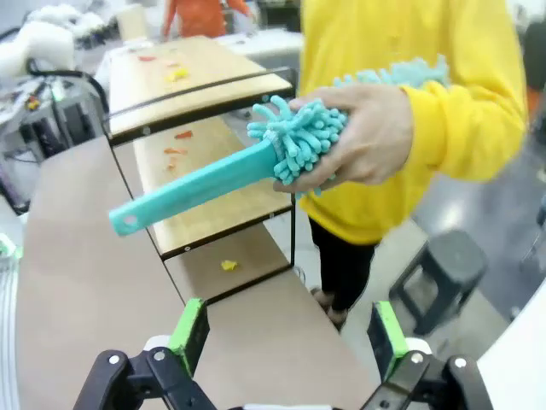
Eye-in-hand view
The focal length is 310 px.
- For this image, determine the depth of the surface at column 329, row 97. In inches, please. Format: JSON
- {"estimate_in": 10.1}
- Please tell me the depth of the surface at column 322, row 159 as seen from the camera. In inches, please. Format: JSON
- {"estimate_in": 9.6}
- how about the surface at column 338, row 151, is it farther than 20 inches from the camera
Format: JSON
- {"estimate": false}
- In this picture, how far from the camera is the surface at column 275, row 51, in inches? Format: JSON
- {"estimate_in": 65.7}
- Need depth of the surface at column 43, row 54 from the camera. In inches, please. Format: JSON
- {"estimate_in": 24.7}
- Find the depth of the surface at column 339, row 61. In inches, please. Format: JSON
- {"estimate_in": 21.1}
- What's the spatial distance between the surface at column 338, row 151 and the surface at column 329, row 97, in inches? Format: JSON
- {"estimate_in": 2.1}
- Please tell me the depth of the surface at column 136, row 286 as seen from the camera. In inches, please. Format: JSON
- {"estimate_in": 21.2}
